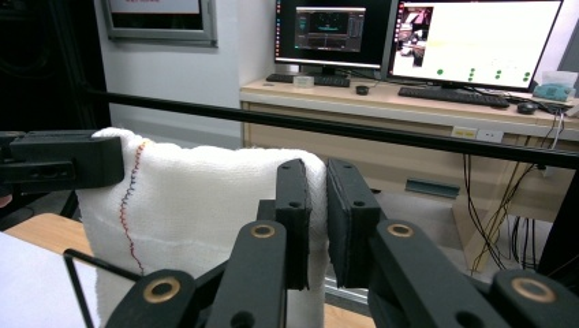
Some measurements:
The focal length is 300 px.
> How far back from the lens is the point at [469, 249] in m?
1.4
> How far back from the lens is the point at [366, 44] in m?
1.5
> How far back from the lens is the point at [546, 133] in m?
1.1
> How far back from the lens is the point at [108, 66] in m?
1.6
> How far back from the lens is the point at [526, 222] in m?
1.3
> How far is it from the point at [180, 164] over to the point at [108, 66] in m?
1.8
